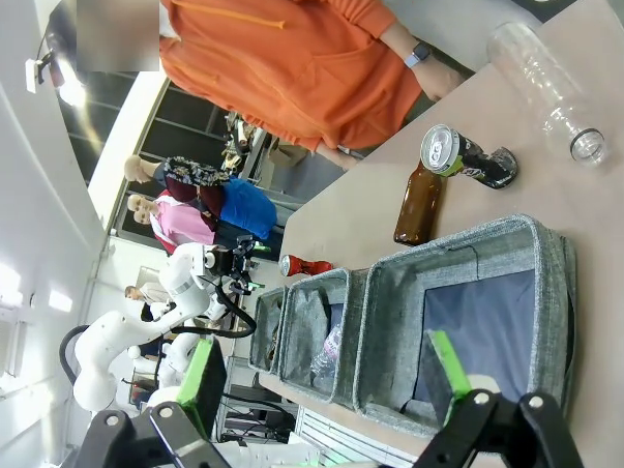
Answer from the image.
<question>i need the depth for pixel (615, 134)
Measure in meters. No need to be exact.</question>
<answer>0.30 m</answer>
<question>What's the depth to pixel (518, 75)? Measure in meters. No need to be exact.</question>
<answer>0.41 m</answer>
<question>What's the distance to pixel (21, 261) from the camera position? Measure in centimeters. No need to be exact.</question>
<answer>252 cm</answer>
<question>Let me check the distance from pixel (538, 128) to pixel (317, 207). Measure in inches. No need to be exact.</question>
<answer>30 in</answer>
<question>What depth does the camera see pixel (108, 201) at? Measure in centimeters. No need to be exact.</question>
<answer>512 cm</answer>
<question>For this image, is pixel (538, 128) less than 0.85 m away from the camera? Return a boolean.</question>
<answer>True</answer>
